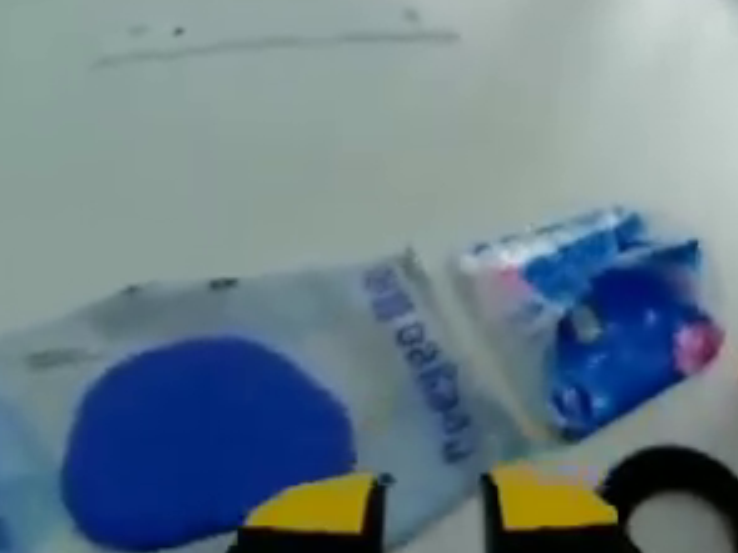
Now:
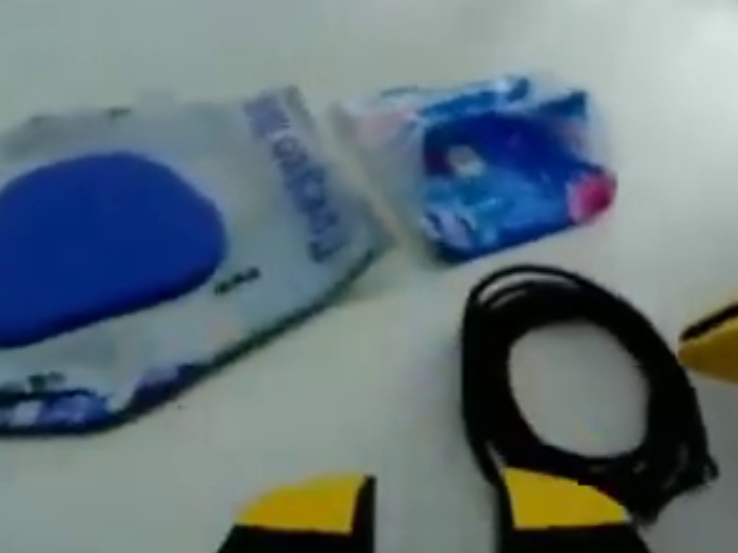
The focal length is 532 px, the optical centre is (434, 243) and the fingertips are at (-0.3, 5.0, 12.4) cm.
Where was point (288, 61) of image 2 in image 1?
[393, 200]
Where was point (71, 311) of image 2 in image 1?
[203, 518]
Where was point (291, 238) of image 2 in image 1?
[423, 439]
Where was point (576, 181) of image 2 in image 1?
[684, 330]
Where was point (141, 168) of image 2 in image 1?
[255, 356]
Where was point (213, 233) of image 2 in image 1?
[342, 434]
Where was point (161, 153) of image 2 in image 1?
[275, 338]
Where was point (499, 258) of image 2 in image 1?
[615, 428]
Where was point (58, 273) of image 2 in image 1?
[183, 480]
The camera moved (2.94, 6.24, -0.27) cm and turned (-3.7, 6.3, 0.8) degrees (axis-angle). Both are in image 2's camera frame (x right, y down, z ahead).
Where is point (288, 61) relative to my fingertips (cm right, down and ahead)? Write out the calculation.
In image 1: (393, 200)
Lens distortion: too large to triangulate
Depth by eye ≈ 28.1 cm
Right of the camera ≈ -8.2 cm
Down from the camera ≈ -10.3 cm
Offset = (right, down, depth) - fingertips = (-8.2, -10.3, 28.1) - (-0.3, 5.0, 12.4) = (-7.9, -15.3, 15.7) cm
Between the fingers? no
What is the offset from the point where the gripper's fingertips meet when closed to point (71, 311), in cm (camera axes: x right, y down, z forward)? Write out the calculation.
In image 1: (203, 518)
Lens distortion: too large to triangulate
Depth by eye ≈ 14.7 cm
Right of the camera ≈ -12.2 cm
Down from the camera ≈ 2.3 cm
Offset = (right, down, depth) - fingertips = (-12.2, 2.3, 14.7) - (-0.3, 5.0, 12.4) = (-11.9, -2.7, 2.3) cm
Between the fingers? no
